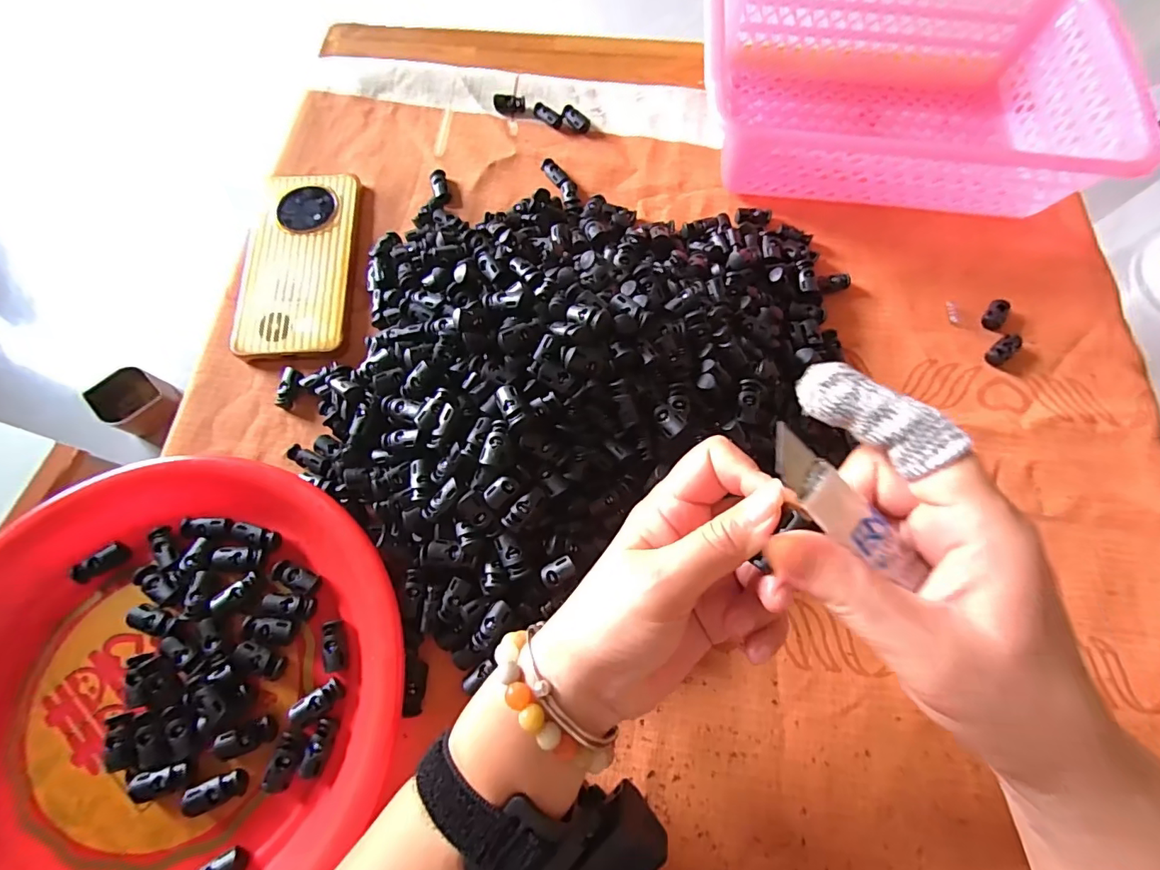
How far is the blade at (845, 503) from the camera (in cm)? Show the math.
Edge pixels: (775, 448), (920, 586)
Actual span across the line of sight ≈ 7.2 cm
Apparent span = √((920 − 775)² + (586 − 448)²) = 200 px
Focal length ≈ 490 px
Depth = focal length × actual span / apparent span = 490 × 7.2 / 200 = 17.6 cm
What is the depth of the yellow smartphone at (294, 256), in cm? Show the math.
Edge pixels: (306, 175), (284, 356)
Actual span across the line of sight ≈ 13.7 cm
Apparent span = √((306 − 284)² + (356 − 175)²) = 182 px
Depth = focal length × actual span / apparent span = 490 × 13.7 / 182 = 36.9 cm
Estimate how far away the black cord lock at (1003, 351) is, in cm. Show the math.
Edge pixels: (989, 365), (1019, 335)
Actual span across the line of sight ≈ 3.1 cm
Apparent span = √((1019 − 989)² + (365 − 335)²) = 42 px
Depth = focal length × actual span / apparent span = 490 × 3.1 / 42 = 36.2 cm
